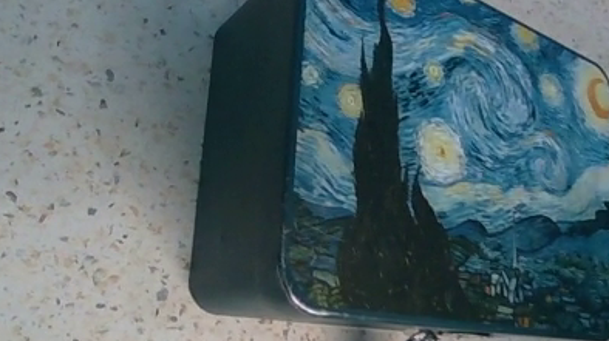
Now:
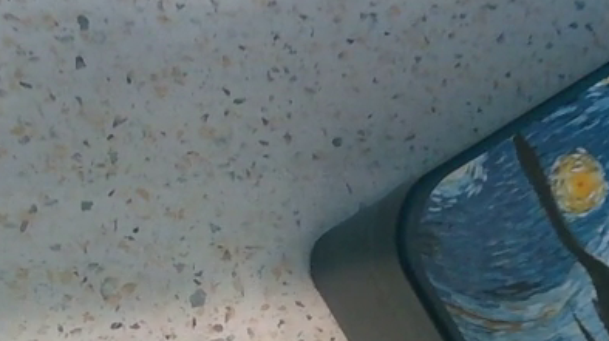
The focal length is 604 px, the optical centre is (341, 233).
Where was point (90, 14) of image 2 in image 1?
[115, 70]
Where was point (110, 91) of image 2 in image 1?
[121, 130]
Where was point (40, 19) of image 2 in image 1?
[79, 65]
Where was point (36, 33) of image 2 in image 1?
[74, 74]
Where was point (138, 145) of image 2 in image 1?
[136, 173]
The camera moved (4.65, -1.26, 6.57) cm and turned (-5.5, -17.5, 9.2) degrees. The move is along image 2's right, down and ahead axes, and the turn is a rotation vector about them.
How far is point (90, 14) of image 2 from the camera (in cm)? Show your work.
In image 1: (115, 70)
Lens distortion: small
Without the rotation = (115, 70) rotated by (5.5, 17.5, -9.2) degrees = (279, 42)
Shift in x = 279 - 90 = 189 px
Pixels from centre = 279 - 341 = -62 px
Depth = (focal length * move right - pixels from centre * move ahead) / shift = (604 * 4.65 - (-62) * 6.57) / 189 = (2808.6 - (-407.34)) / 189 = 3215.94 / 189 = 17.0 cm
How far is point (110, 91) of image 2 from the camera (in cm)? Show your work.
In image 1: (121, 130)
Lens distortion: small
Without the rotation = (121, 130) rotated by (5.5, 17.5, -9.2) degrees = (295, 98)
Shift in x = 295 - 110 = 185 px
Pixels from centre = 295 - 341 = -46 px
Depth = (focal length * move right - pixels from centre * move ahead) / shift = (604 * 4.65 - (-46) * 6.57) / 185 = (2808.6 - (-302.22)) / 185 = 3110.82 / 185 = 16.8 cm
